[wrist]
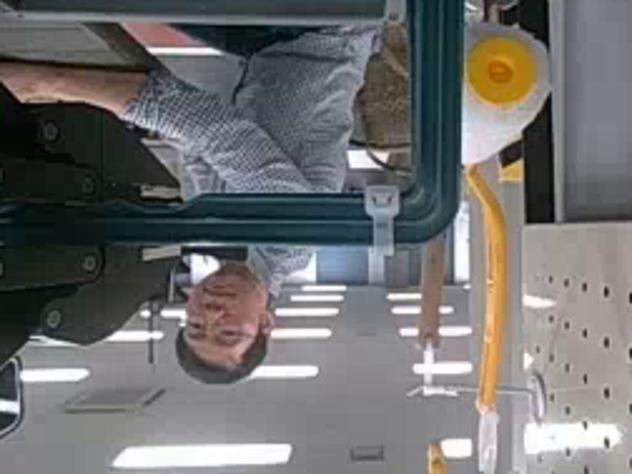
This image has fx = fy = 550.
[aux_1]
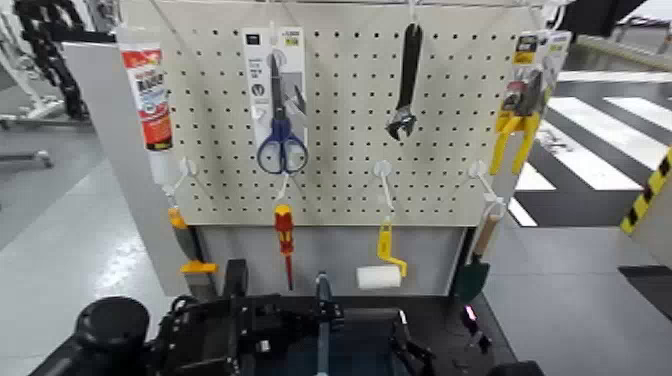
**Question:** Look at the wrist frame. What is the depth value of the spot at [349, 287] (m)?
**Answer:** 4.50 m

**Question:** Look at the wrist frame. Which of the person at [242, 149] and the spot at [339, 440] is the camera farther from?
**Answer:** the spot at [339, 440]

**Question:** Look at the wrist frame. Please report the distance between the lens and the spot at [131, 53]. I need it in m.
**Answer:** 0.87 m

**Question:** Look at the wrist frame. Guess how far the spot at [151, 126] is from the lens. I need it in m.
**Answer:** 0.96 m

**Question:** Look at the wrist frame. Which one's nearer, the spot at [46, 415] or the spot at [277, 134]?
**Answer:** the spot at [277, 134]

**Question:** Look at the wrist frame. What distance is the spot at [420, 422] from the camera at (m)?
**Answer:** 3.41 m

